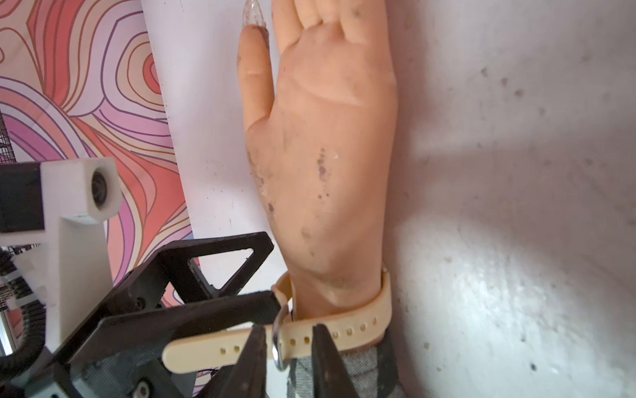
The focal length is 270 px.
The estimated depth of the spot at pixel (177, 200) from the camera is 26 inches.
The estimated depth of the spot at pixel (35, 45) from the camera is 19 inches.
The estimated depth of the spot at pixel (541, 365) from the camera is 4 inches.
